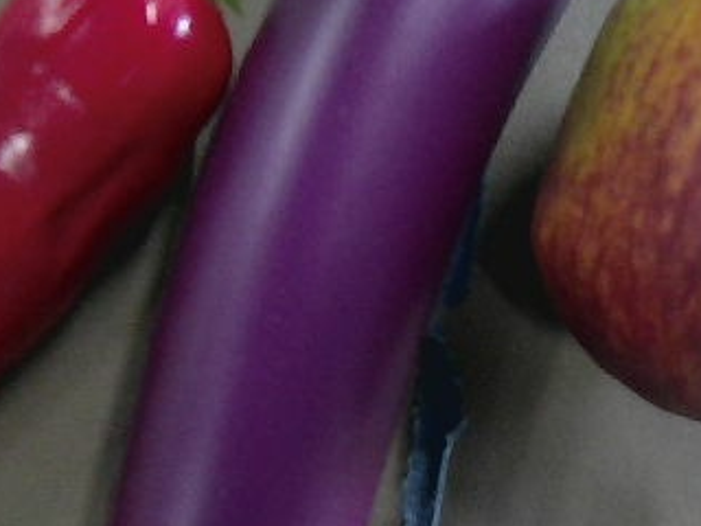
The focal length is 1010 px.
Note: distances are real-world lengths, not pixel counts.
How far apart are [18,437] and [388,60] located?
0.092 meters

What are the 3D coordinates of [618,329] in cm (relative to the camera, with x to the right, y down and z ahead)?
(3.7, 0.9, 13.8)

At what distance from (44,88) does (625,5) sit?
8.6 cm

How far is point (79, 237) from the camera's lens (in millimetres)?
164

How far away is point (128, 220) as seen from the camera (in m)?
0.169

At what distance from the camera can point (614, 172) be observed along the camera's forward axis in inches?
5.24

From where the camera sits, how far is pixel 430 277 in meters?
0.159

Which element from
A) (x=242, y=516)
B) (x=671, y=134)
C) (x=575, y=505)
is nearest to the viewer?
(x=671, y=134)

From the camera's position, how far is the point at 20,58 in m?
0.160

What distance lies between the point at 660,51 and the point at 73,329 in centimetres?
11.1

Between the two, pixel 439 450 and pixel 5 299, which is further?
pixel 439 450

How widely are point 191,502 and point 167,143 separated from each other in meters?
0.055

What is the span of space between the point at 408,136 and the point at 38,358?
0.078 metres

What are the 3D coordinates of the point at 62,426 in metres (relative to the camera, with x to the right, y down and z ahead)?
(-0.050, 0.029, 0.183)

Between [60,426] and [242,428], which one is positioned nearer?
[242,428]

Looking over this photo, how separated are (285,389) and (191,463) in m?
0.017

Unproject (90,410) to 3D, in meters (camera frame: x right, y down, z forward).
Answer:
(-0.045, 0.026, 0.183)

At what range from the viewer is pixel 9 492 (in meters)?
0.181

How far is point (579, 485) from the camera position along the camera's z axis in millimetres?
183

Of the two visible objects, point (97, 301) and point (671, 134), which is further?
point (97, 301)

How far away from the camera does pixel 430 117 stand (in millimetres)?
155

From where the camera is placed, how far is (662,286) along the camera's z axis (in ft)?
0.420

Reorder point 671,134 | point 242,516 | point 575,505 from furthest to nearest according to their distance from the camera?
point 575,505 > point 242,516 > point 671,134
